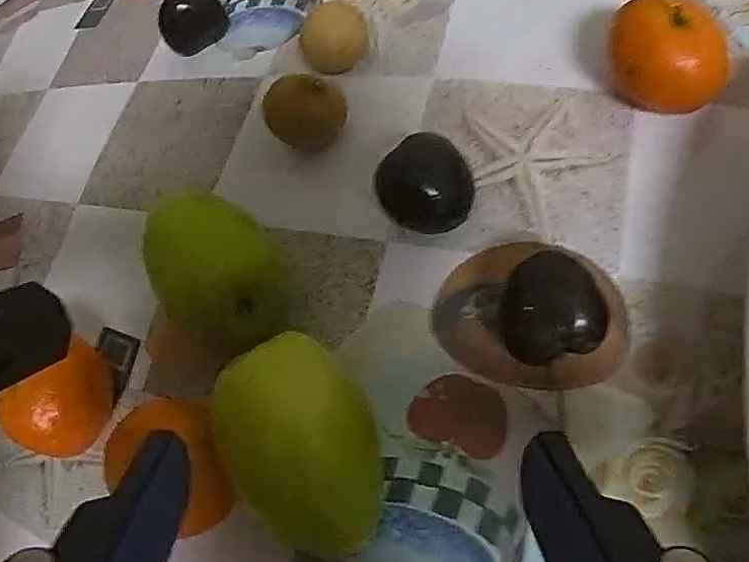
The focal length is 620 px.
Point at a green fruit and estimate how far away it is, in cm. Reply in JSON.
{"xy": [293, 424], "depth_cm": 13.1}
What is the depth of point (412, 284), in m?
0.17
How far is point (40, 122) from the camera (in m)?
0.27
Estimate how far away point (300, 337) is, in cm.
14.5
